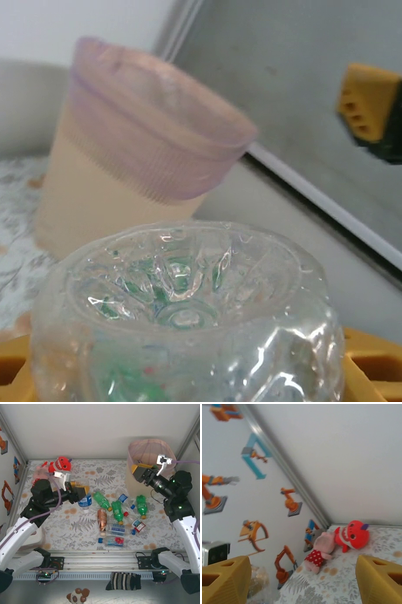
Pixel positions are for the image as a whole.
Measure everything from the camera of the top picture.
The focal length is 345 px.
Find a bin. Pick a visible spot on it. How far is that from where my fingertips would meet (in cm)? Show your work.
Where the fingertips would meet: pixel (190, 337), depth ≈ 9.3 cm
Bin: pixel (127, 174), depth ≈ 41.5 cm
Ahead = object depth - fingertip depth = 41.5 - 9.3 = 32.2 cm
Right of the fingertips ≈ -6.9 cm
Down from the fingertips ≈ -7.7 cm
Total distance = √(ahead² + right² + down²) = √(32.2² + (-6.9)² + (-7.7)²) = 33.8 cm
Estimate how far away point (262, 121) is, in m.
0.812
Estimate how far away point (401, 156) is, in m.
0.278
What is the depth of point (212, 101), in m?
0.578
